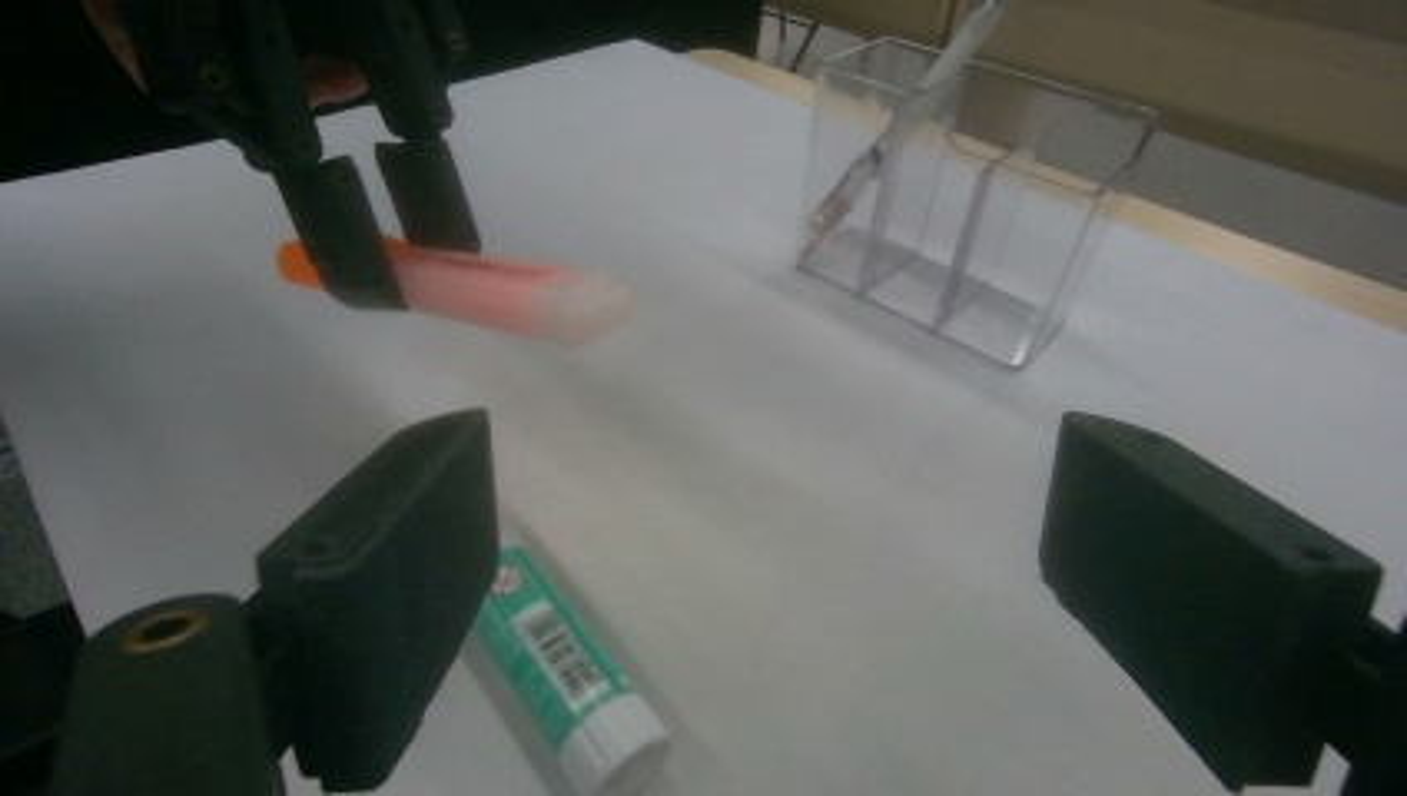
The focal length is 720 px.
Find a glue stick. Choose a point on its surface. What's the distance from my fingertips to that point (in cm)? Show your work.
Where the fingertips would meet: pixel (759, 453), depth ≈ 11.2 cm
Glue stick: pixel (598, 721), depth ≈ 17.4 cm
Ahead = object depth − fingertip depth = 17.4 − 11.2 = 6.2 cm
Right of the fingertips ≈ -3.4 cm
Down from the fingertips ≈ 7.0 cm
Total distance = √(ahead² + right² + down²) = √(6.2² + (-3.4)² + 7.0²) = 9.9 cm
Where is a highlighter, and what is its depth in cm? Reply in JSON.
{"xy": [535, 300], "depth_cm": 17.7}
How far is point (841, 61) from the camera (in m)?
0.32
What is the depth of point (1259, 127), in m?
1.35
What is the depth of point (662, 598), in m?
0.23
